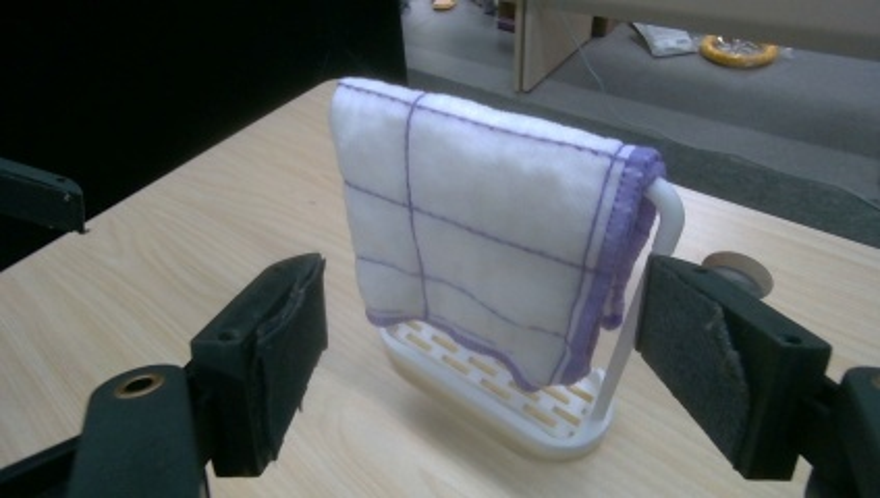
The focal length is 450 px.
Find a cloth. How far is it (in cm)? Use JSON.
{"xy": [499, 208], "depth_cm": 17.0}
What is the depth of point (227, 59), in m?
1.184
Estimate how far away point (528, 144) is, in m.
0.155
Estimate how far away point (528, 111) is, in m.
1.668
